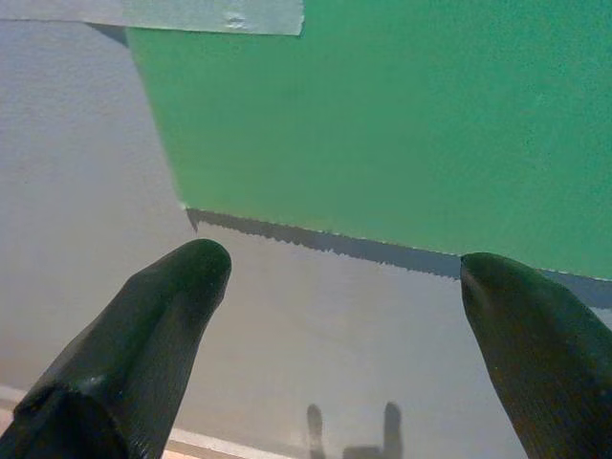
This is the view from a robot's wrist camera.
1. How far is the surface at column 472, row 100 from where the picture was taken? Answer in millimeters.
Approx. 149 millimeters.
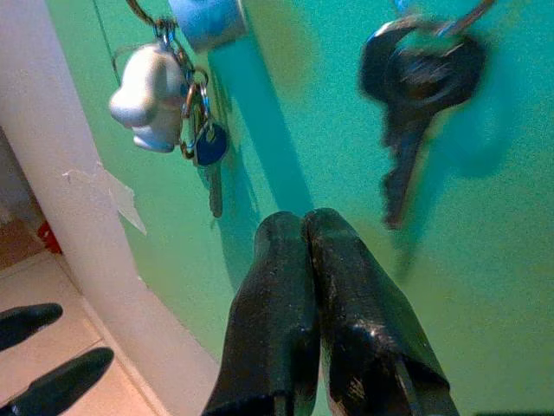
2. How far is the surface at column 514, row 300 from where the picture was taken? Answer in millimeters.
Approx. 95 millimeters.
